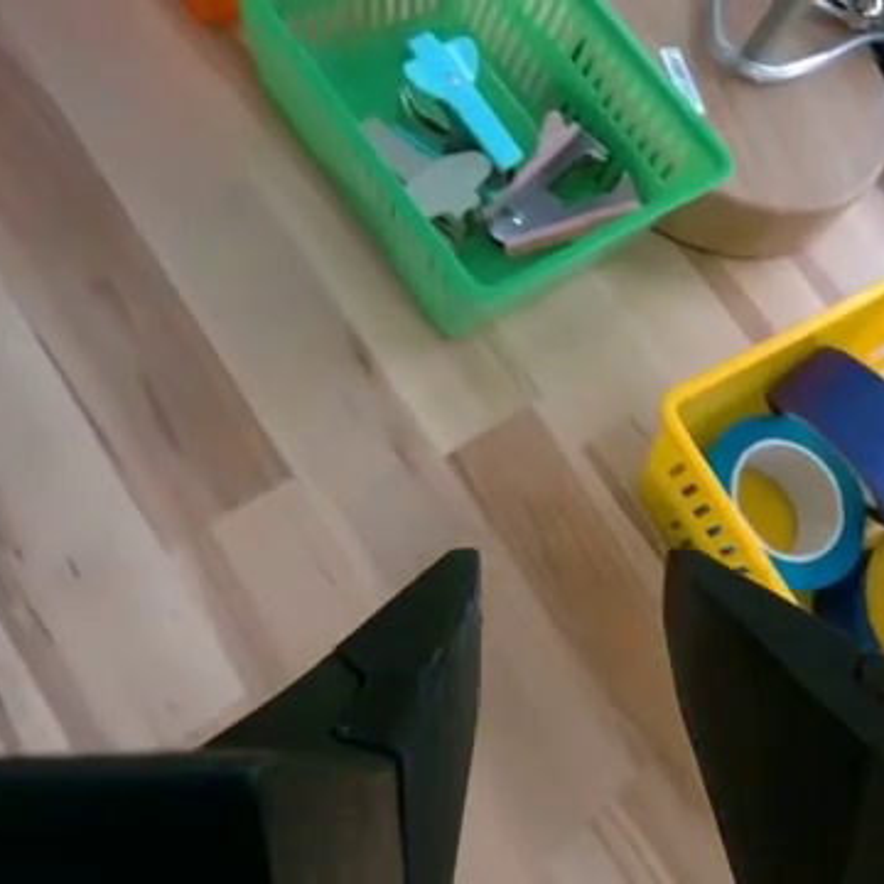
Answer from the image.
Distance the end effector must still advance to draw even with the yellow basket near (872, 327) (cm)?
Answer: About 17.8 centimeters
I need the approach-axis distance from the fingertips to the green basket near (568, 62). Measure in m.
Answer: About 0.232 meters
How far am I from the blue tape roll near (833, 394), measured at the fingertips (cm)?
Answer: About 17.1 centimeters
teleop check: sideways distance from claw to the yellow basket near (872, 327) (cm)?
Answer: Right by 11.5 centimeters
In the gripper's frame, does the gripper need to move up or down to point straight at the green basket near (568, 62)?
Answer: Up
